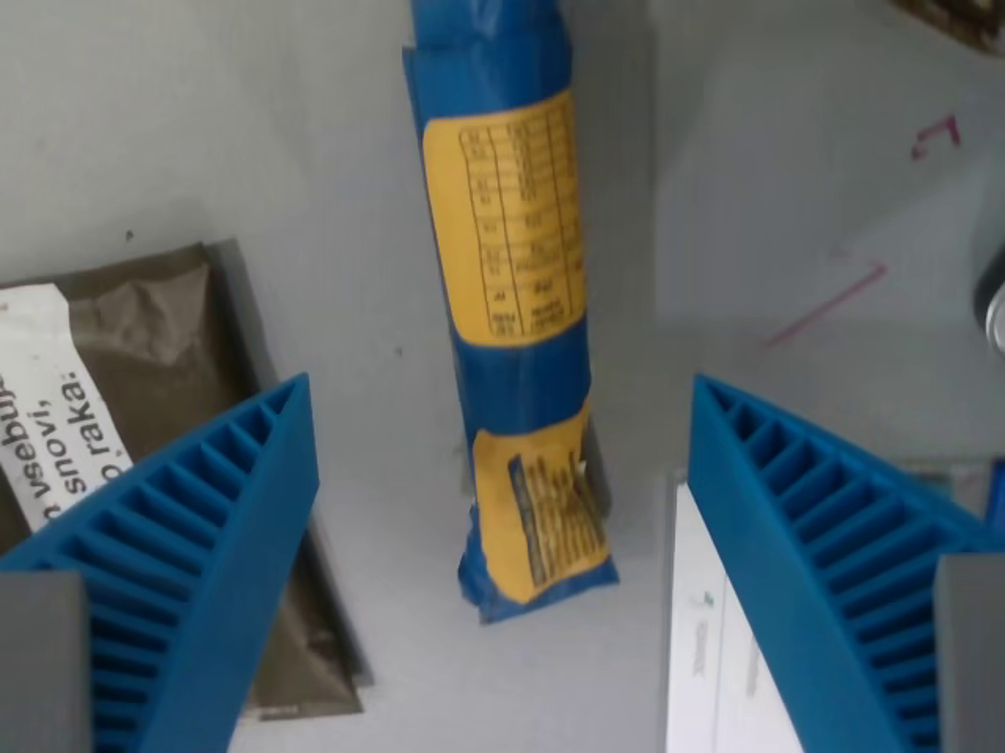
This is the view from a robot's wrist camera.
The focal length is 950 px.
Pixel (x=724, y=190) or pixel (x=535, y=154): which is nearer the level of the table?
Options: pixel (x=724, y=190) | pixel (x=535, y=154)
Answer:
pixel (x=724, y=190)
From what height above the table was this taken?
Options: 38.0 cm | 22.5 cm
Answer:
22.5 cm
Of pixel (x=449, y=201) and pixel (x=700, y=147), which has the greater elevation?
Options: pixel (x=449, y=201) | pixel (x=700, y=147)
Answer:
pixel (x=449, y=201)
